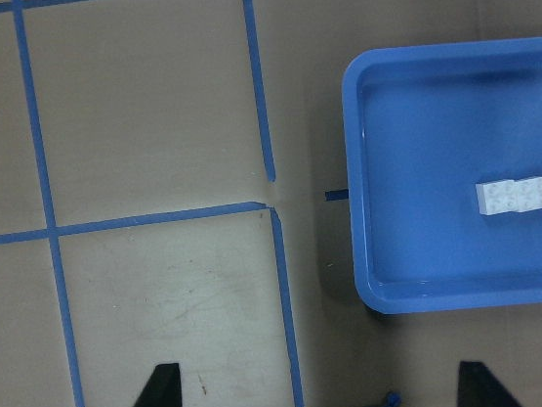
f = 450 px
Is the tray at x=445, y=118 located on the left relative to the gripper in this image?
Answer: no
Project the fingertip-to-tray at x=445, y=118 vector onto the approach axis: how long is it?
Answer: roughly 13.0 in
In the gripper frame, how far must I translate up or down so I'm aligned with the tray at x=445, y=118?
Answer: up: 4.5 in
